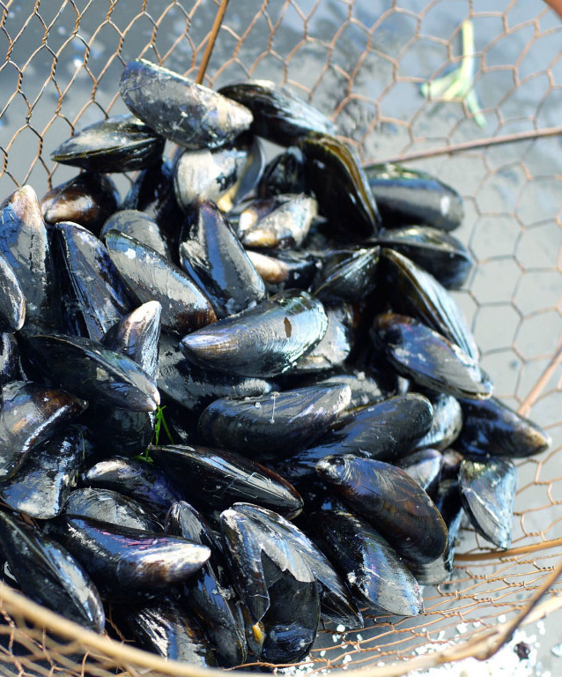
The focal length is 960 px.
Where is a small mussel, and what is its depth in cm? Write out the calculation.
Location: (126, 555)
Edges: (45, 529), (200, 568)
Span in the image = sqrt((200 - 45)**2 + (568 - 529)**2) = 160 px
Actual span ~ 6.0 cm
Depth = focal length * actual span / span in the image = 960 * 6.0 / 160 = 36.0 cm
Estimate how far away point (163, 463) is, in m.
0.398
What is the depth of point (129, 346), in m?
0.389
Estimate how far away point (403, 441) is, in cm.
42.5
